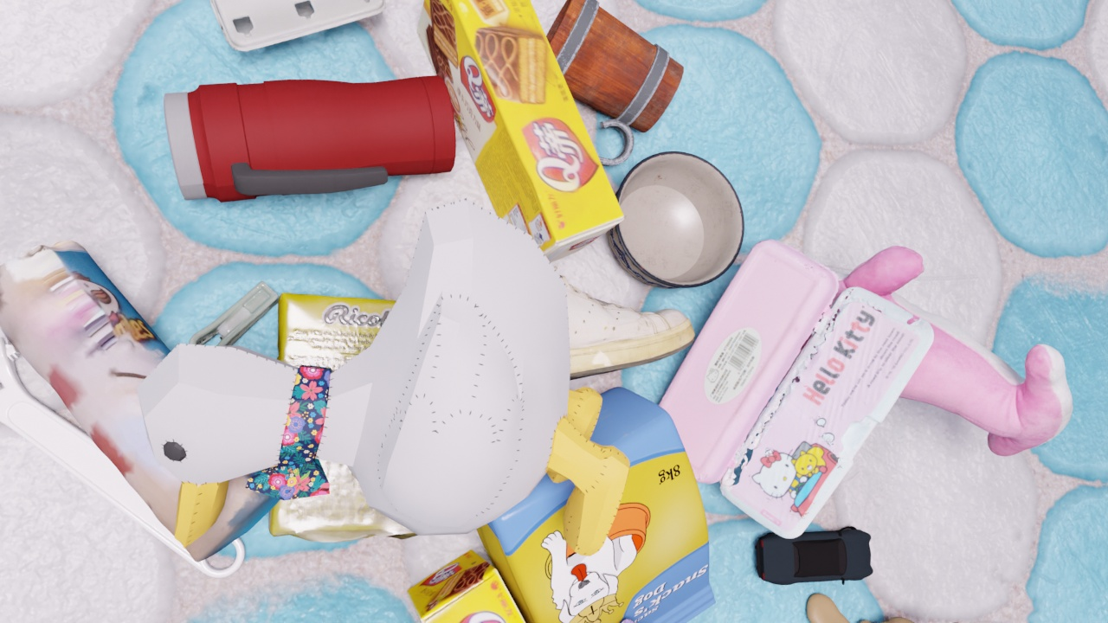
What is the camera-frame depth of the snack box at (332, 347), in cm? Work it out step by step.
Opposite edges: (349, 298), (342, 541)
Actual size across the line of sight ≈ 18.4 cm
Apparent size = √((349 − 342)² + (541 − 298)²) = 243 px
Focal length ≈ 790 px
Depth = focal length × actual size / apparent size = 790 × 18.4 / 243 = 59.8 cm
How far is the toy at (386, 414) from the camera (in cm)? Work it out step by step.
Opposite edges: (138, 396), (600, 399)
Actual size across the line of sight ≈ 26.6 cm
Apparent size = √((600 − 138)² + (399 − 396)²) = 462 px
Depth = focal length × actual size / apparent size = 790 × 26.6 / 462 = 45.5 cm
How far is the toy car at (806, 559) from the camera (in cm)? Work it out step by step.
Opposite edges: (755, 561), (870, 553)
Actual size across the line of sight ≈ 10.0 cm
Apparent size = √((870 − 755)² + (561 − 553)²) = 115 px
Depth = focal length × actual size / apparent size = 790 × 10.0 / 115 = 68.7 cm
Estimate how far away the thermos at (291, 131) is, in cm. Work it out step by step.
Opposite edges: (169, 148), (454, 122)
Actual size across the line of sight ≈ 21.4 cm
Apparent size = √((454 − 169)² + (148 − 122)²) = 286 px
Depth = focal length × actual size / apparent size = 790 × 21.4 / 286 = 59.1 cm
